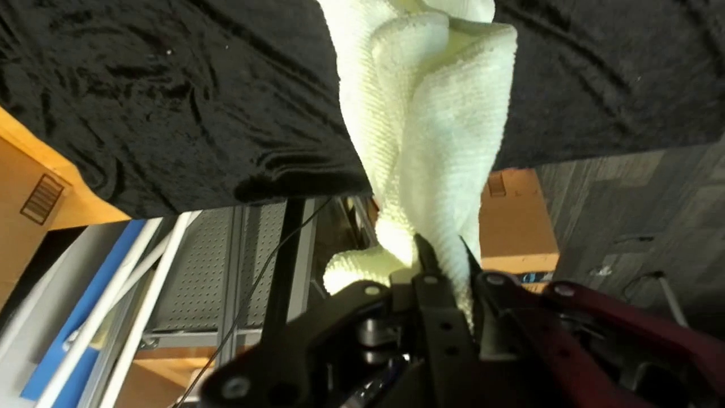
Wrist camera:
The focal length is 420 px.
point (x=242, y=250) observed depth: 127.7 cm
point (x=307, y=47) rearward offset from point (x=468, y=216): 31.4 cm
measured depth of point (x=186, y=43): 47.1 cm
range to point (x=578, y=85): 49.5 cm
